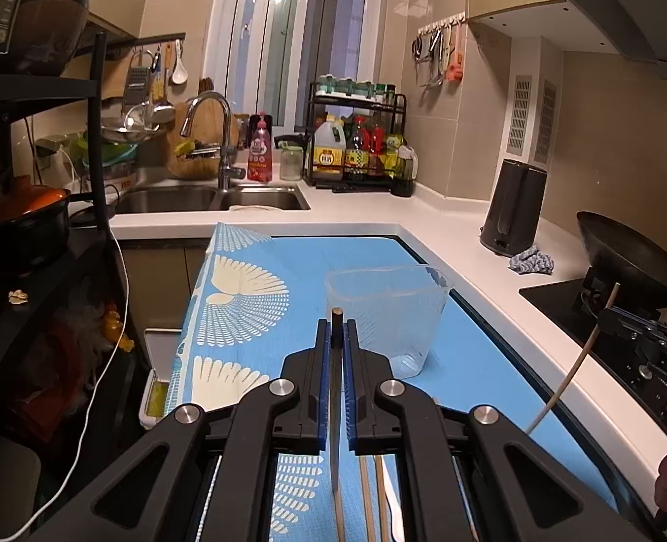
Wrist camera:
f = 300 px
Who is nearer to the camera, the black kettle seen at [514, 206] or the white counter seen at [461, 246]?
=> The black kettle.
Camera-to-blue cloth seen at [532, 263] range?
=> 0.629 meters.
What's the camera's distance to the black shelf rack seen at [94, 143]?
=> 0.498 meters.
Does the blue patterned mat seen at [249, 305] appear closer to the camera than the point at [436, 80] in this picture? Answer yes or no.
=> Yes.
